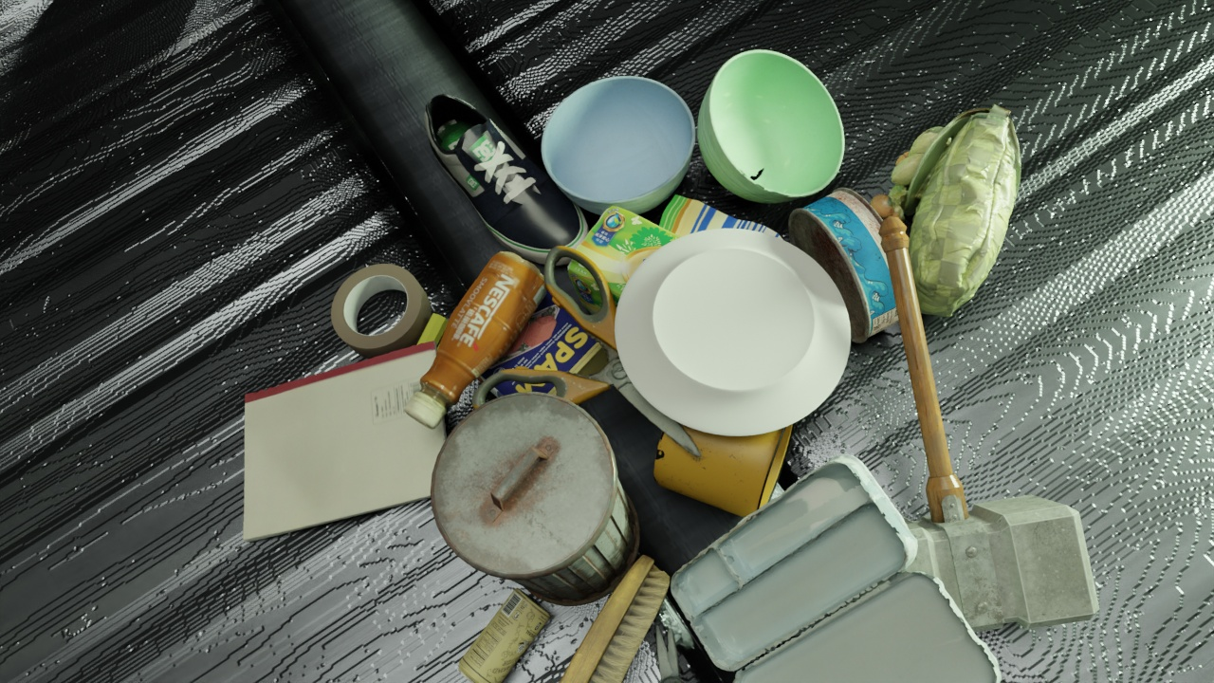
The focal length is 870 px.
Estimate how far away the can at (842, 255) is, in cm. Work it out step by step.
Opposite edges: (817, 200), (894, 323)
Physical span across the line of sight: about 12.7 cm
Span in pixels = sqrt((894 - 817)^2 + (323 - 200)^2) = 145 px
Distance = focal length * physical span / span in pixels = 870 * 12.7 / 145 = 76.2 cm
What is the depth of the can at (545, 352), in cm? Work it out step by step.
Opposite edges: (568, 313), (490, 398)
Physical span across the line of sight: about 10.7 cm
Span in pixels = sqrt((568 - 490)^2 + (398 - 313)^2) = 115 px
Distance = focal length * physical span / span in pixels = 870 * 10.7 / 115 = 80.9 cm
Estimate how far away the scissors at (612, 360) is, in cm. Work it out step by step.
Opposite edges: (496, 366), (700, 457)
Physical span across the line of sight: about 18.5 cm
Span in pixels = sqrt((700 - 496)^2 + (457 - 366)^2) = 223 px
Distance = focal length * physical span / span in pixels = 870 * 18.5 / 223 = 72.2 cm
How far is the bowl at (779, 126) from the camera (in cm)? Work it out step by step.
Opposite edges: (770, 50), (770, 203)
Physical span across the line of sight: about 14.9 cm
Span in pixels = 203 - 50 = 153 px
Distance = focal length * physical span / span in pixels = 870 * 14.9 / 153 = 84.7 cm
